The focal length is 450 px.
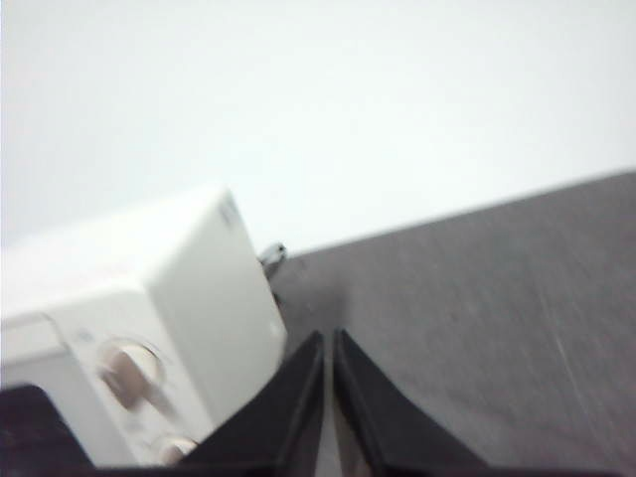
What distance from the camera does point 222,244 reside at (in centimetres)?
37.2

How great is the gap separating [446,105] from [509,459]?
0.514m

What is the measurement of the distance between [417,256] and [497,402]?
0.300m

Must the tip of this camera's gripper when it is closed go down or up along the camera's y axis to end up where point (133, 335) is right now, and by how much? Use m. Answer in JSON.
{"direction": "down", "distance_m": 0.028}

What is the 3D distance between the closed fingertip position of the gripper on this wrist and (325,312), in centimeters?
45.9

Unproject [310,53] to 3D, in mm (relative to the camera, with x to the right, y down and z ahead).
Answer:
(-22, -271, 661)

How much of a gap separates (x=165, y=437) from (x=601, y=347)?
0.361 m

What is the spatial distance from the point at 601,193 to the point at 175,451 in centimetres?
67.3

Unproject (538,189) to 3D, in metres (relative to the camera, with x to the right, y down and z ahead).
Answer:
(0.344, -0.078, 0.730)

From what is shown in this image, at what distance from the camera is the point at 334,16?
2.105 ft

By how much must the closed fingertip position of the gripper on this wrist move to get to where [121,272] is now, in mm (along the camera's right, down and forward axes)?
(-126, -8, 152)

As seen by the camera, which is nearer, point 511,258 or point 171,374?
point 171,374

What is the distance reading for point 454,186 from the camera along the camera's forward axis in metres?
0.733

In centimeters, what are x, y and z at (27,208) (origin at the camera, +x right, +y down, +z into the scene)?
(-51.2, -5.0, 77.2)

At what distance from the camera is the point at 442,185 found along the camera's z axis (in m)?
0.732

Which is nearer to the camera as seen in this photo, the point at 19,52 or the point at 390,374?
the point at 390,374

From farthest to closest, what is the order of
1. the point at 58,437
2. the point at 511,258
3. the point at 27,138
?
the point at 27,138, the point at 511,258, the point at 58,437

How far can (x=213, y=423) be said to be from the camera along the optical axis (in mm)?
290

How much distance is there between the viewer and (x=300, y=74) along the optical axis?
0.673 metres

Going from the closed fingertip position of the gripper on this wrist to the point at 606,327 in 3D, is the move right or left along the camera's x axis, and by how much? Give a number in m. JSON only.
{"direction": "right", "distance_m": 0.256}

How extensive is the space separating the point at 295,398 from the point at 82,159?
776 millimetres

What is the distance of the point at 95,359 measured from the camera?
0.272 metres

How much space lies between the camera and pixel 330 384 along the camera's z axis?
0.436 m

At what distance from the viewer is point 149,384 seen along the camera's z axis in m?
0.275

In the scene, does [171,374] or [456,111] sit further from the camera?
[456,111]

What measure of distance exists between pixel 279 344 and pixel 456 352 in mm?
177

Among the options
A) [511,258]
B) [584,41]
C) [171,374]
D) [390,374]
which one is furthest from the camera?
[584,41]
